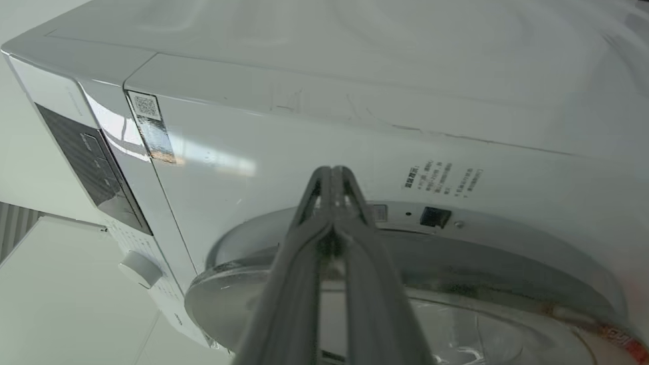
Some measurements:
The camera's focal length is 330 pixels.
range to the spot at column 322, row 17: 30.5 cm
the washing machine at column 371, row 56 z distance from camera: 25.7 cm
more remote of the spot at column 83, row 345 and the spot at column 472, row 279: the spot at column 83, row 345
Euclidean the spot at column 83, row 345–the washing machine at column 371, row 56: 155.6 cm
depth reading for the spot at column 213, row 227: 31.2 cm
depth at the spot at column 555, row 205: 21.8 cm
the spot at column 106, row 108 depth: 23.0 cm
